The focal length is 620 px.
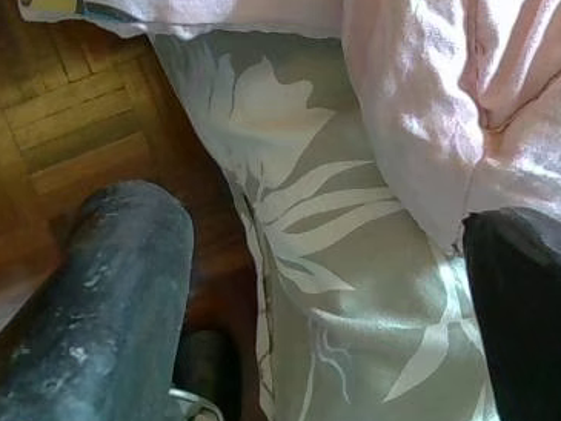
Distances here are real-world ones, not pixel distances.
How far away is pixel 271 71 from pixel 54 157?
452 mm

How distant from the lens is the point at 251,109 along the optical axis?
0.863 feet

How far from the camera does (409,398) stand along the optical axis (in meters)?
0.281

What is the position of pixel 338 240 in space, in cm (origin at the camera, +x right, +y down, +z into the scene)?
(2.6, 1.3, 26.9)

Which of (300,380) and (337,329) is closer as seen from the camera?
(337,329)

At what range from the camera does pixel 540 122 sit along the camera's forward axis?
186 millimetres

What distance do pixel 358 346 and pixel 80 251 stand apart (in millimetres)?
233

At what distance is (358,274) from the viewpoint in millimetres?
270

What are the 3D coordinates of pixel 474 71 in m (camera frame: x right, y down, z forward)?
(0.060, -0.043, 0.185)

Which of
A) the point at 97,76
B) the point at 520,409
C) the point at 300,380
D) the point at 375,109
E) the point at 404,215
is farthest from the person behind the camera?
the point at 97,76

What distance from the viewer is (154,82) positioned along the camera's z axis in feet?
2.096

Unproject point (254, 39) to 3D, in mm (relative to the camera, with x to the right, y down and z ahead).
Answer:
(-10, -69, 243)

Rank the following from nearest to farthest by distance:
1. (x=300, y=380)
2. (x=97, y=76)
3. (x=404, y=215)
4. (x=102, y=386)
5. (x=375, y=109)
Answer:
(x=102, y=386)
(x=375, y=109)
(x=404, y=215)
(x=300, y=380)
(x=97, y=76)

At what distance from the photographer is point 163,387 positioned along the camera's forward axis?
0.082 m

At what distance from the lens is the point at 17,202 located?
64.0cm

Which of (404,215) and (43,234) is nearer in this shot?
(404,215)

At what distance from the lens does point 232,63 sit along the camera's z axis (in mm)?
257

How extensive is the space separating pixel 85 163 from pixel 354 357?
1.433 feet

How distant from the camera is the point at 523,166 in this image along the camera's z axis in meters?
0.193

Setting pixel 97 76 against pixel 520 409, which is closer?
pixel 520 409

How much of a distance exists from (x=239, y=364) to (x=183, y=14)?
20.29 inches

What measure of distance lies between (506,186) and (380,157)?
47 mm

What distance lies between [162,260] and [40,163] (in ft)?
1.992
